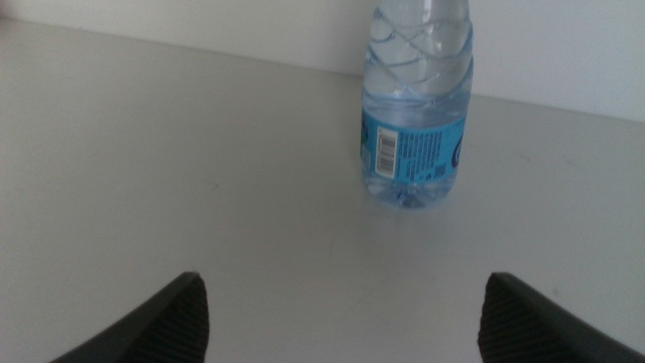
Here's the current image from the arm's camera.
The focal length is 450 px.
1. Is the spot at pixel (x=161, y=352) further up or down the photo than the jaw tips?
down
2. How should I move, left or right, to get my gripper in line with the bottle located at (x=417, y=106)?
right
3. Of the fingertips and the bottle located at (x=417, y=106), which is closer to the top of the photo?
the bottle located at (x=417, y=106)
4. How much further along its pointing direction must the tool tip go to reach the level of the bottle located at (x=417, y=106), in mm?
174mm
